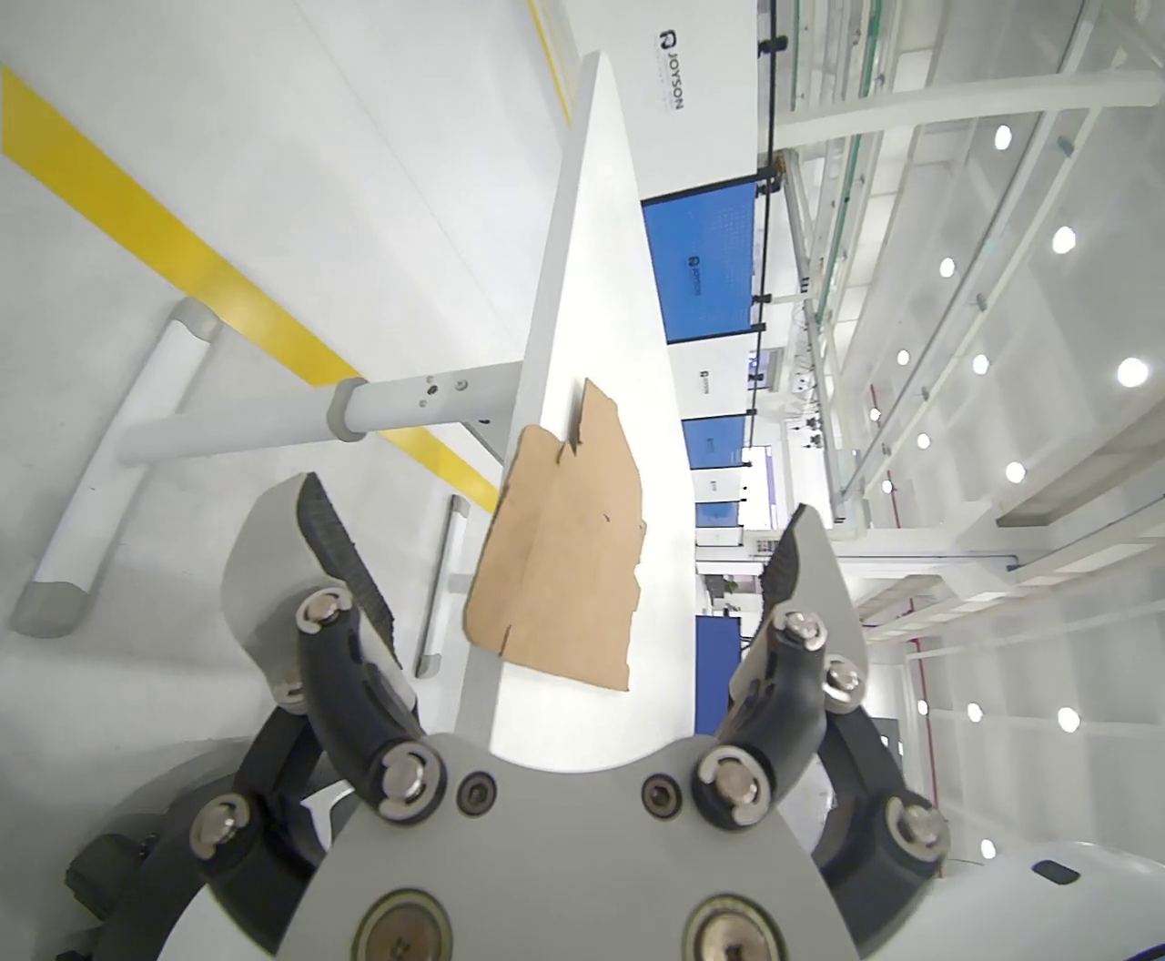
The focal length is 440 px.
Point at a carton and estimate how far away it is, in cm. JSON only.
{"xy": [565, 545], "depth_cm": 21.1}
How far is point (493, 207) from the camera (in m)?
1.65
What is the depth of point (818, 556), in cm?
9.8
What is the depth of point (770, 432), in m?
7.89
